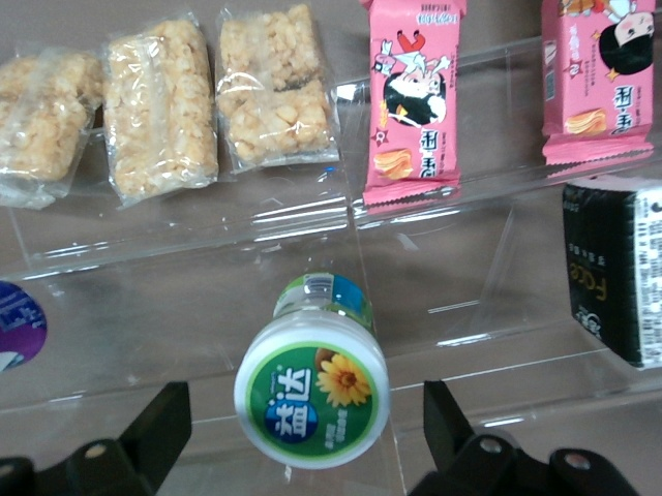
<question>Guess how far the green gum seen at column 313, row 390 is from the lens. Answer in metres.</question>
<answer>roughly 0.135 m</answer>
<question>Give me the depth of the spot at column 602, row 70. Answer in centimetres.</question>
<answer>roughly 21.1 cm</answer>
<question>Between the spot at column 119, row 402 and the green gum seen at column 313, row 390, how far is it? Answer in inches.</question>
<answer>roughly 10.3 in</answer>
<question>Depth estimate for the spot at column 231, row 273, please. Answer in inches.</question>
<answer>roughly 11.8 in</answer>
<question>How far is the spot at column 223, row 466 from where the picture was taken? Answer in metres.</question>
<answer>roughly 0.328 m</answer>
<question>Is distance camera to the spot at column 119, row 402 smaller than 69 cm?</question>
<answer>yes</answer>
